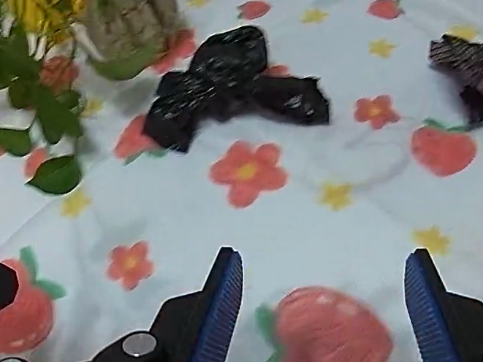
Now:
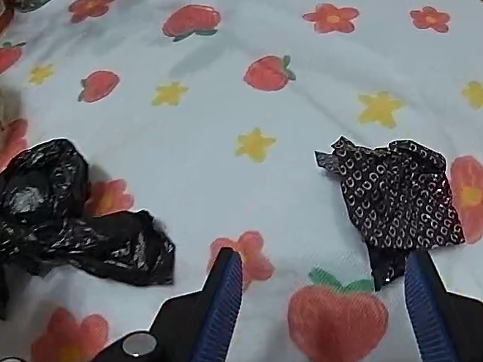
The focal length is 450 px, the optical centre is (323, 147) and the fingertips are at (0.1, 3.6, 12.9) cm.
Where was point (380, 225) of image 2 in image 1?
[475, 79]
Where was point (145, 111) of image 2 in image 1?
[296, 26]
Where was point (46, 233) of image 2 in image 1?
[242, 81]
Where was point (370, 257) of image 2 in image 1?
[464, 112]
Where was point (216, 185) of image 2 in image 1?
[356, 69]
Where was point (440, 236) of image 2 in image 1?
out of view
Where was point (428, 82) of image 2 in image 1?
out of view
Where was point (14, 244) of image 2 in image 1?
[216, 89]
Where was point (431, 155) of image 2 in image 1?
out of view
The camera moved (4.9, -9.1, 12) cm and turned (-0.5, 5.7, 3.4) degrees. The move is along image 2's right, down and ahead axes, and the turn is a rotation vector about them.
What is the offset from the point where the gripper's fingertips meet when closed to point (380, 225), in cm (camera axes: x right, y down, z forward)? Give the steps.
Same point in image 1: (475, 79)
Lens distortion: small
Without the rotation = (475, 79) rotated by (0.5, -5.7, -3.4) degrees = (423, 70)
Shift in y = 70 - 225 = -155 px
Pixels from centre = 70 - 147 = -77 px
Depth = (focal length × move down - pixels from centre × move ahead) / shift = (450 × (-9.1) - (-77) × 12) / (-155) = (-4095 - (-924)) / (-155) = -3171 / (-155) = 20.5 cm
Right of the camera = (x - centre x) × depth / focal length = (380 - 323) × 20.5 / 450 = 2.6 cm
Down from the camera = (y - centre y) × depth / focal length = (225 - 147) × 20.5 / 450 = 3.6 cm
From the fingertips = (right, down, depth) - fingertips = (2.6, 3.6, 20.5) - (0.1, 3.6, 12.9) = (2.5, 0.0, 7.6) cm
Between the fingers? no
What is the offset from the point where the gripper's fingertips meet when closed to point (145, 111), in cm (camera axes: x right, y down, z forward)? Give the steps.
Same point in image 1: (296, 26)
Lens distortion: too large to triangulate
Depth ≈ 29.4 cm
Right of the camera ≈ -12.3 cm
Down from the camera ≈ -2.5 cm
From the fingertips = (right, down, depth) - fingertips = (-12.3, -2.5, 29.4) - (0.1, 3.6, 12.9) = (-12.4, -6.1, 16.5) cm
Between the fingers? no
